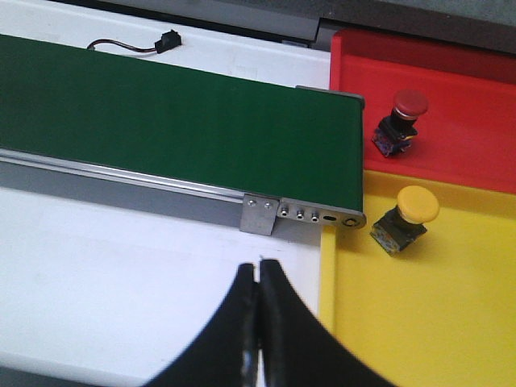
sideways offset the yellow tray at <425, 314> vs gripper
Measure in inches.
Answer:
6.2 to the right
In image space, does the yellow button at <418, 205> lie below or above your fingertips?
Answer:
above
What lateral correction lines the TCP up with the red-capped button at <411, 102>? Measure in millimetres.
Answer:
164 to the right
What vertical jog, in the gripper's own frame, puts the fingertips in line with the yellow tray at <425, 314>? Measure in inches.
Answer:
7.0 down
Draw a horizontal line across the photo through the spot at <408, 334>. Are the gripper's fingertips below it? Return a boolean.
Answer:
false
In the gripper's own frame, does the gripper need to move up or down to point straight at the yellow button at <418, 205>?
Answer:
down
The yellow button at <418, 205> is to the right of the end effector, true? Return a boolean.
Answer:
true
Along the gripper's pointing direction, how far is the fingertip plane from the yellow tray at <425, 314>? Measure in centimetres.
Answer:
21.6
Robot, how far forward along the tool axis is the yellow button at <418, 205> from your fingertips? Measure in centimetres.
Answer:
23.4
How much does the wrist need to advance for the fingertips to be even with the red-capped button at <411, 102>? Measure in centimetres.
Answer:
34.0
